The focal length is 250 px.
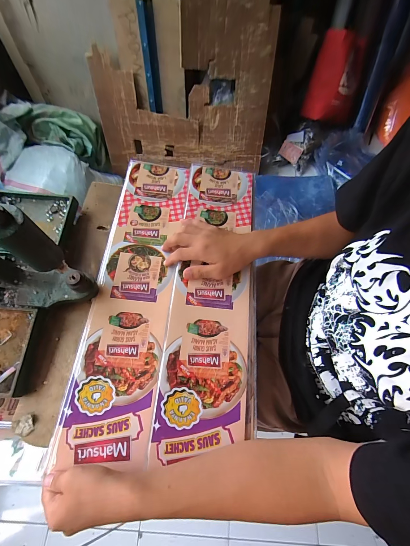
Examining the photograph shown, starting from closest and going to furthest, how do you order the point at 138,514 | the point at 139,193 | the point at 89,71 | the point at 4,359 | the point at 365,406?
the point at 138,514 < the point at 365,406 < the point at 4,359 < the point at 139,193 < the point at 89,71

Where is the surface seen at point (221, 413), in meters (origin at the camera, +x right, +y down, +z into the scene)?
(0.024, 0.206, 0.340)

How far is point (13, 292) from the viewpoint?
415 mm

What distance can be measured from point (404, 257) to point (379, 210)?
7.7 centimetres

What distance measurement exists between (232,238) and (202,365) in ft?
0.703

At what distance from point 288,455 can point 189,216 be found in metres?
0.412

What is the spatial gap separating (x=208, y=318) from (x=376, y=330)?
9.01 inches

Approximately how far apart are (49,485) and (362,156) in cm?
208.9

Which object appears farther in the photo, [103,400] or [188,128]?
[188,128]

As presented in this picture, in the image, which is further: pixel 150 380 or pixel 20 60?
pixel 20 60

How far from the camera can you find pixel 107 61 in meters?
1.210

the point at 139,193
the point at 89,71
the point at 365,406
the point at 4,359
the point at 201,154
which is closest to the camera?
the point at 365,406

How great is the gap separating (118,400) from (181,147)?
1.376m

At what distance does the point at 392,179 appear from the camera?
28.6 cm

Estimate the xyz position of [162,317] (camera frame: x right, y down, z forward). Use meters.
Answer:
(-0.072, 0.079, 0.412)

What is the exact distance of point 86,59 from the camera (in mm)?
1181

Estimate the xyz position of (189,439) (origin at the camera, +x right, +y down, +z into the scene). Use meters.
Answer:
(-0.022, 0.233, 0.324)

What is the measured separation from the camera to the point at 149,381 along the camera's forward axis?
37.2cm

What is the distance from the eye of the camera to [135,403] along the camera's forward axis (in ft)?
1.178

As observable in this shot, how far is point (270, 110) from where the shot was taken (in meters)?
1.567

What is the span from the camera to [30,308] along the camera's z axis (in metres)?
0.393

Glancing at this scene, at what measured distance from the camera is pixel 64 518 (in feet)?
0.843
